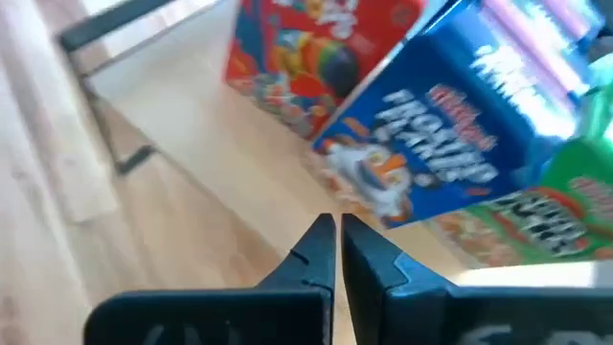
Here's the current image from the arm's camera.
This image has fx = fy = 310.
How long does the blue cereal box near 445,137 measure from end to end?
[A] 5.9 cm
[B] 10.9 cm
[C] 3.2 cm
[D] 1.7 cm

[B] 10.9 cm

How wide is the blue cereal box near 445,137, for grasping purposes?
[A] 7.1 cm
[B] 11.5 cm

[A] 7.1 cm

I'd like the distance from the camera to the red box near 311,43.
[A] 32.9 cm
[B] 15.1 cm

[B] 15.1 cm

